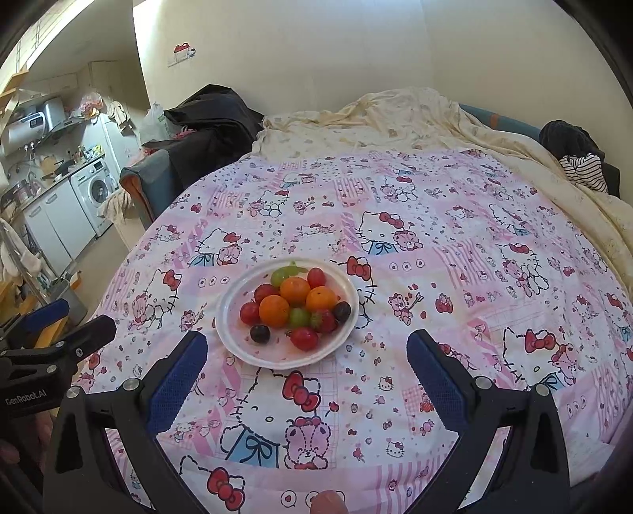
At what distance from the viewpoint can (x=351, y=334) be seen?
0.295 m

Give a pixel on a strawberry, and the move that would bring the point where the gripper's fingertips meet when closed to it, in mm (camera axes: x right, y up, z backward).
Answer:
(323, 321), offset (20, -34, -159)

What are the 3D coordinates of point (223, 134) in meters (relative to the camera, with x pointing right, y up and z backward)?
(-0.423, 0.655, -1.066)

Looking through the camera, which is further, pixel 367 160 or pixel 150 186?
pixel 367 160

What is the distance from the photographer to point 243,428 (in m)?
0.199

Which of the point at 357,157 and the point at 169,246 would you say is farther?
the point at 357,157

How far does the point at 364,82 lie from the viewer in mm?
1260

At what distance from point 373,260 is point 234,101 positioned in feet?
4.187

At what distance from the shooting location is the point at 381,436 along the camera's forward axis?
18.1 cm

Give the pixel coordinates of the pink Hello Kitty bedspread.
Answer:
(435, 253)

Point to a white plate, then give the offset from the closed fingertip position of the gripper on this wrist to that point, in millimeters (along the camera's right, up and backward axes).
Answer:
(237, 348), offset (-87, -70, -154)

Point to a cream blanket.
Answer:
(396, 123)

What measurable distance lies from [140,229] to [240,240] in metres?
0.653

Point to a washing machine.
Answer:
(97,190)

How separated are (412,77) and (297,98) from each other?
82.3cm

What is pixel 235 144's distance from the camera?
1112 millimetres

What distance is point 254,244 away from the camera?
18.23 inches

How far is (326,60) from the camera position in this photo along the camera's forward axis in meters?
1.181

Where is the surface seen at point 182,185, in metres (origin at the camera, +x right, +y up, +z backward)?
(-0.371, 0.233, -0.638)

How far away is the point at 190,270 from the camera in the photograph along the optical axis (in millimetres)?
404

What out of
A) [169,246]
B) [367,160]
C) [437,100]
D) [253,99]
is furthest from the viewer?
[253,99]

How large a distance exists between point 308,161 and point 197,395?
0.835m
